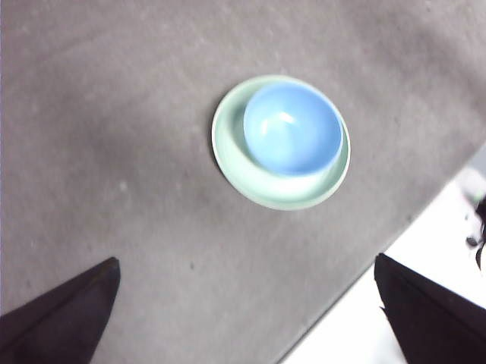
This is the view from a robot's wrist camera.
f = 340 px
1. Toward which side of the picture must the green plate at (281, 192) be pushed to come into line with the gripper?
Left.
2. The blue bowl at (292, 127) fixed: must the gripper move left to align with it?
No.
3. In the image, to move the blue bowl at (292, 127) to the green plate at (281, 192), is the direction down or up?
Down.
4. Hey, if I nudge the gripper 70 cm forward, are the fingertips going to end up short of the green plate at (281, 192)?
No.
